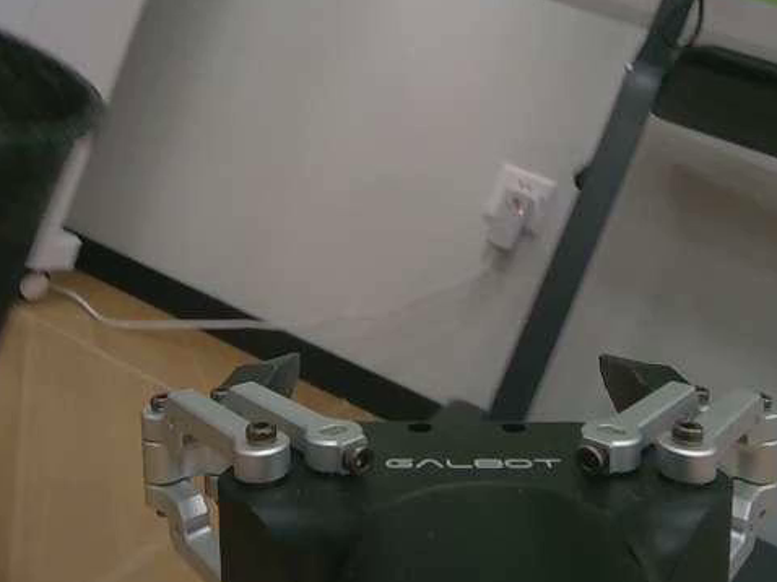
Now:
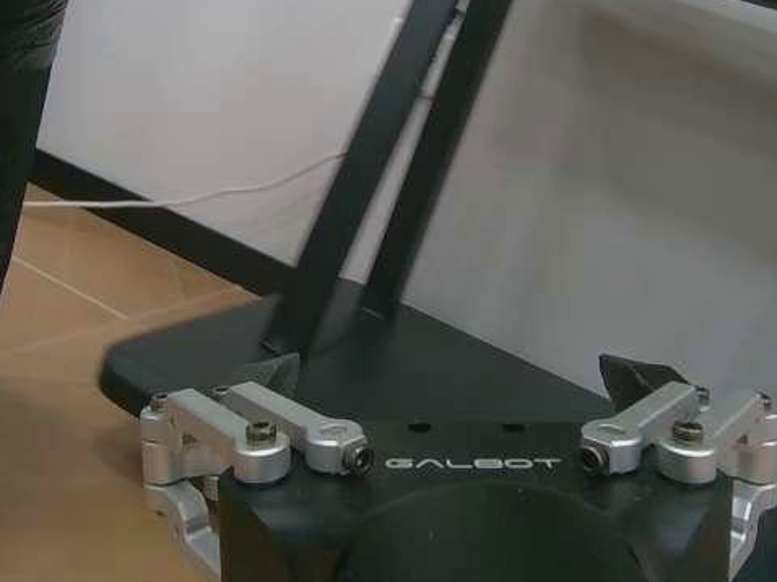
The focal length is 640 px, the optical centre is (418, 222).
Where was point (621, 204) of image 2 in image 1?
[713, 337]
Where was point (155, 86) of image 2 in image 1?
[272, 216]
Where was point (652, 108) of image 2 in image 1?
[738, 255]
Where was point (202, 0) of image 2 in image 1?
[322, 141]
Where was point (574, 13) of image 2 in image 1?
[669, 173]
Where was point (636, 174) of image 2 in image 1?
[725, 312]
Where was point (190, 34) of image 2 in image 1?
[310, 171]
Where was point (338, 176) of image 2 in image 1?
[529, 339]
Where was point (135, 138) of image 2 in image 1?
[250, 263]
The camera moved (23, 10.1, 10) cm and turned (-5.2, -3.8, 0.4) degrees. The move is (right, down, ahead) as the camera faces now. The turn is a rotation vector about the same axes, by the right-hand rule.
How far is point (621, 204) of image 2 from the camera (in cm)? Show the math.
Match in image 1: (713, 337)
Lens distortion: small
With the camera's turn undone = (713, 337) rotated by (5.2, 3.8, -0.4) degrees = (763, 278)
Shift in x = 763 - 621 = 142 px
Pixels from centre = 763 - 418 = 345 px
Depth = (focal length * move right - pixels from centre * move ahead) / shift = (640 * 23 - 345 * 10) / 142 = (14720 - 3450) / 142 = 11270 / 142 = 79.4 cm
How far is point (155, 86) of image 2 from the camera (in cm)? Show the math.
Match in image 1: (272, 216)
Lens distortion: small
With the camera's turn undone = (272, 216) rotated by (5.2, 3.8, -0.4) degrees = (315, 159)
Shift in x = 315 - 155 = 160 px
Pixels from centre = 315 - 418 = -103 px
Depth = (focal length * move right - pixels from centre * move ahead) / shift = (640 * 23 - (-103) * 10) / 160 = (14720 - (-1030)) / 160 = 15750 / 160 = 98.4 cm
